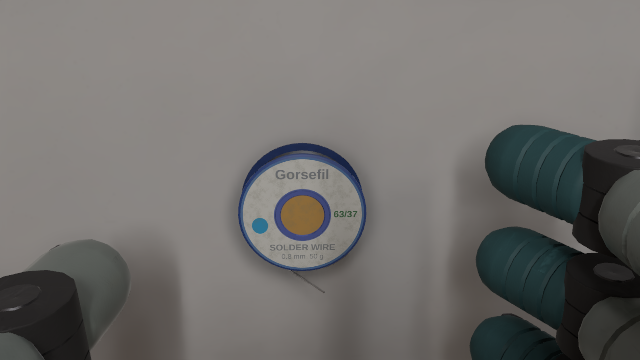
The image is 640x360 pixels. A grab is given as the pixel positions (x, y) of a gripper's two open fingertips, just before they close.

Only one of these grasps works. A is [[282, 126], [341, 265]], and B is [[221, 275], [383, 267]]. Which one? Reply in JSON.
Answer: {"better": "A", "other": "slips"}

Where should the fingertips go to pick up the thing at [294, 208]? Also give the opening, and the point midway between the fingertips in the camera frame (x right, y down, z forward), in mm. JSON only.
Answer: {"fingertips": [[216, 203], [386, 201]], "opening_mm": 75, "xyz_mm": [-8, 10, 253]}

